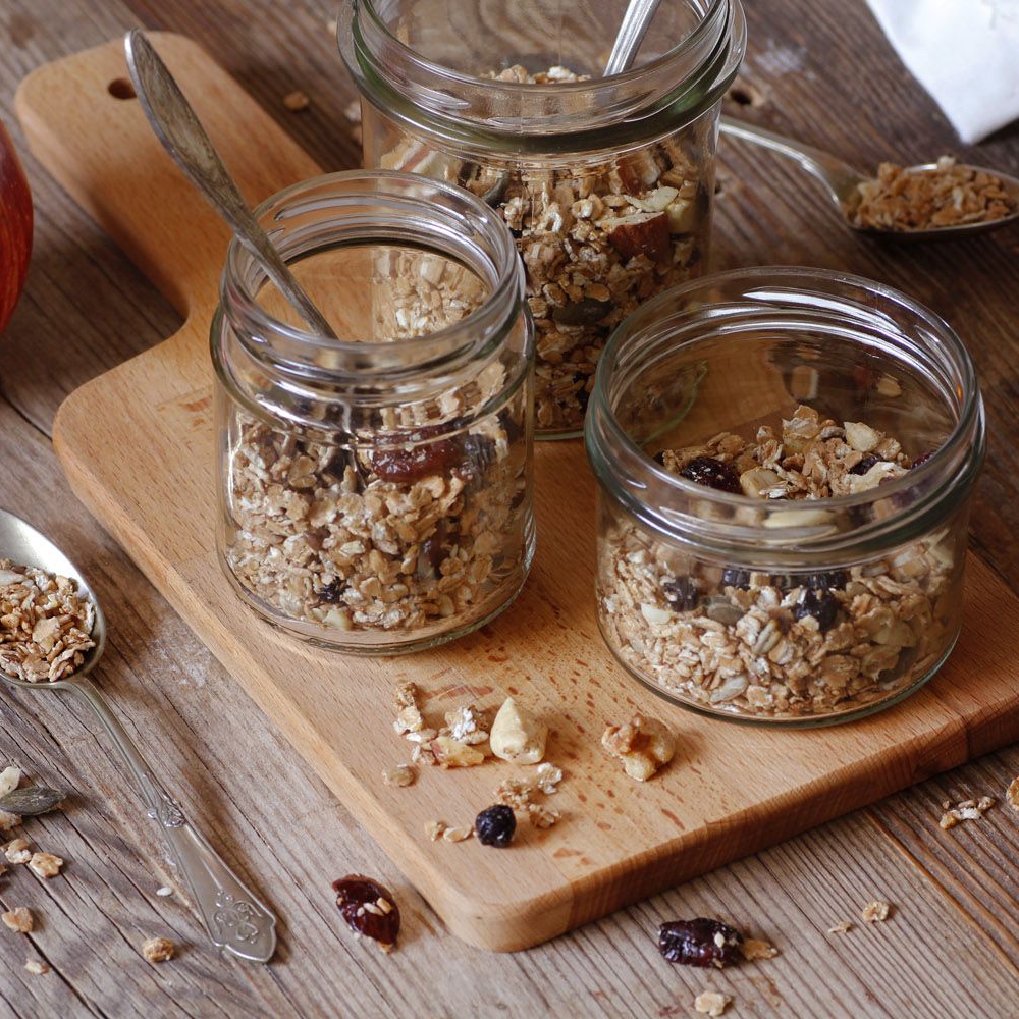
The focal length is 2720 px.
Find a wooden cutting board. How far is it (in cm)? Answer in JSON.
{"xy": [514, 654], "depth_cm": 61.8}
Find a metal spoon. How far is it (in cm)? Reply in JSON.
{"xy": [179, 835], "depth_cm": 58.9}
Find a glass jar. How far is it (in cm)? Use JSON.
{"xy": [376, 415], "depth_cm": 57.7}
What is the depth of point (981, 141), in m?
0.767
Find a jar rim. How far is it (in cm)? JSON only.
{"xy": [788, 535], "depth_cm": 56.2}
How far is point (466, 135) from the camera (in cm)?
61.0
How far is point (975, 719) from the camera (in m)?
0.600
